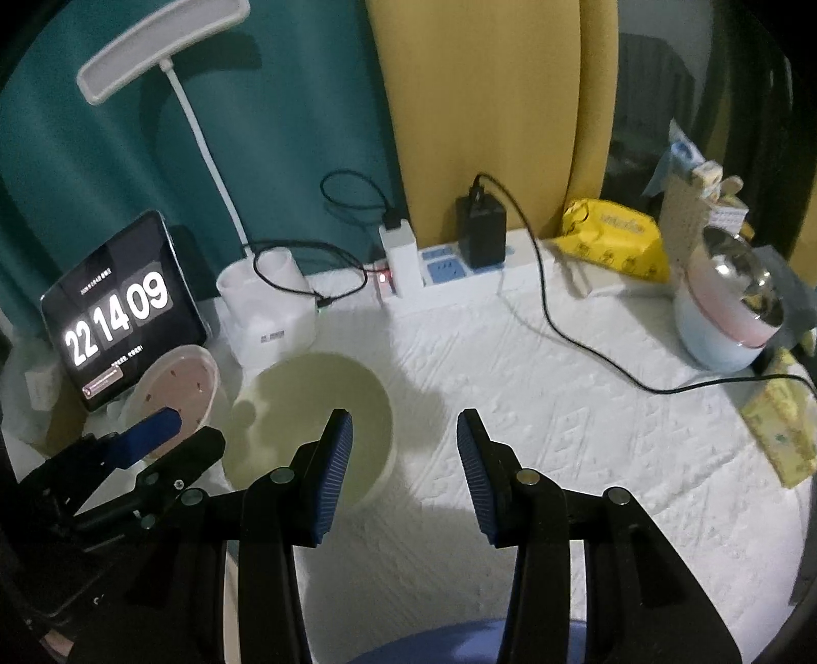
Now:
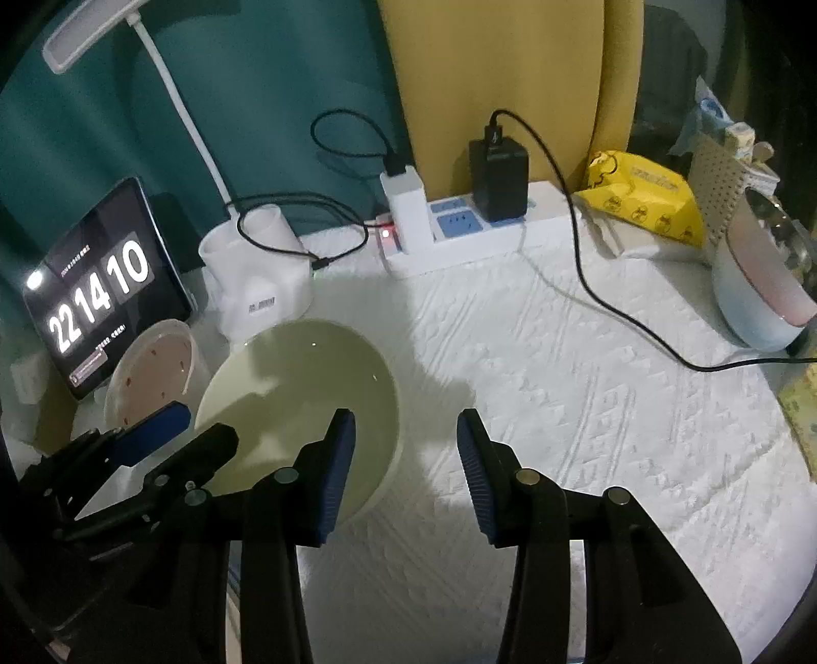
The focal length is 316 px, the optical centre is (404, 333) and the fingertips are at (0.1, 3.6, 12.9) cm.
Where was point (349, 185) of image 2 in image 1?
[351, 232]
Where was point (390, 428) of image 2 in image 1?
[384, 441]
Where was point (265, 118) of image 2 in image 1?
[281, 171]
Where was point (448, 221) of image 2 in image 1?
[436, 267]
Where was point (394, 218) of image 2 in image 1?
[390, 265]
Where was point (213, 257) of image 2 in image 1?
[229, 291]
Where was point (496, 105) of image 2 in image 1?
[479, 167]
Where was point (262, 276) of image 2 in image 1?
[273, 311]
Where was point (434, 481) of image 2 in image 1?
[421, 486]
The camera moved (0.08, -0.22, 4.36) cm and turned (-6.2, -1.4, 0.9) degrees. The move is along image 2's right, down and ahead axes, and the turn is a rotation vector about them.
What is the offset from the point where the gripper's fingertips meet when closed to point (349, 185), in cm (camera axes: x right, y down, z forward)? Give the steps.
In image 1: (351, 232)
Lens distortion: too large to triangulate
Depth by eye: about 28.5 cm
Right of the camera: about -5.5 cm
Down from the camera: about -14.7 cm
Offset = (right, down, depth) - fingertips = (-5.5, -14.7, 28.5) - (0.1, 3.6, 12.9) = (-5.6, -18.3, 15.6) cm
Would closing now pinch that exact spot? no
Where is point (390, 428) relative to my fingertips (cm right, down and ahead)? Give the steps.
In image 1: (384, 441)
Lens distortion: too large to triangulate
Depth by eye: about 13.8 cm
Right of the camera: about -0.7 cm
Down from the camera: about 4.3 cm
Offset = (right, down, depth) - fingertips = (-0.7, 4.3, 13.8) - (0.1, 3.6, 12.9) = (-0.8, 0.7, 0.9) cm
Would closing now pinch that exact spot? maybe
